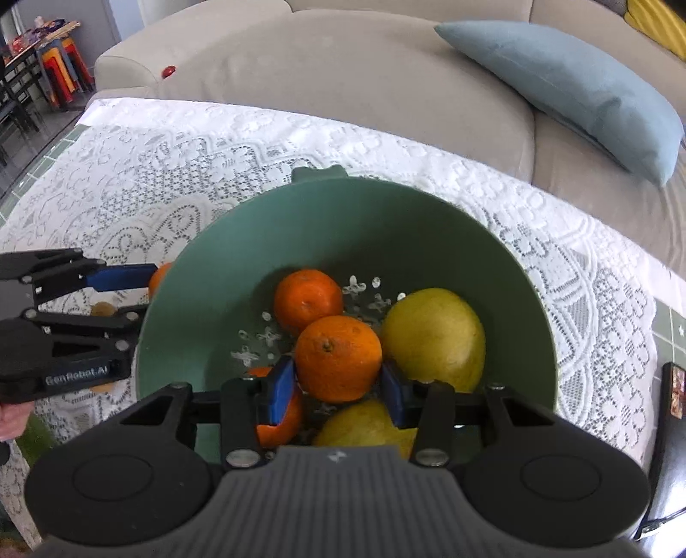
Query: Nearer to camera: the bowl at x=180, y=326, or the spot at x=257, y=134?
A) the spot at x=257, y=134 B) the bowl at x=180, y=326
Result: B)
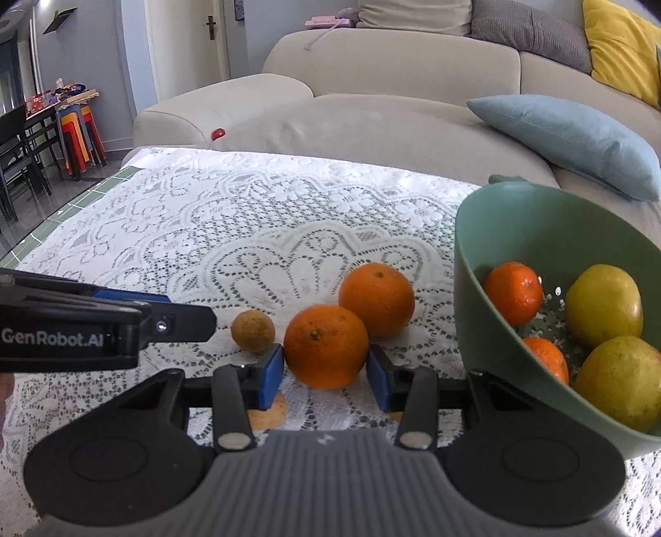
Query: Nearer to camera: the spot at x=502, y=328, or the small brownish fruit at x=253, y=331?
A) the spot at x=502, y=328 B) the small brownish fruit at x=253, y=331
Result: A)
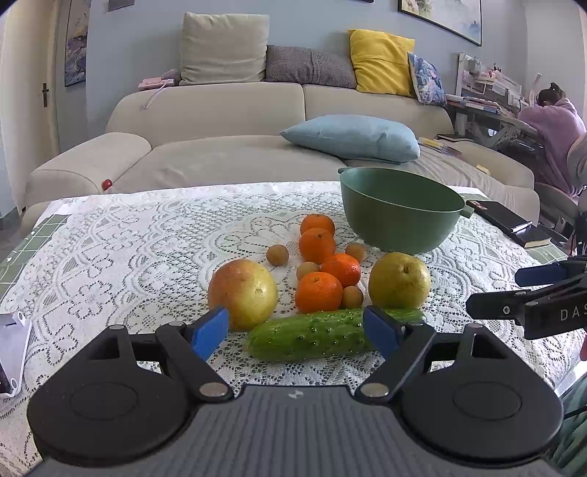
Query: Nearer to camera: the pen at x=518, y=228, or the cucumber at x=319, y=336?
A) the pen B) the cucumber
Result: B)
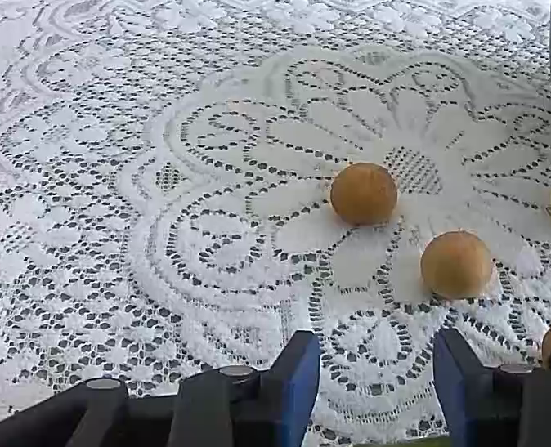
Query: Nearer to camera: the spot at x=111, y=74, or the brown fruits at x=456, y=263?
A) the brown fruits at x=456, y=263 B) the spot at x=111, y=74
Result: A)
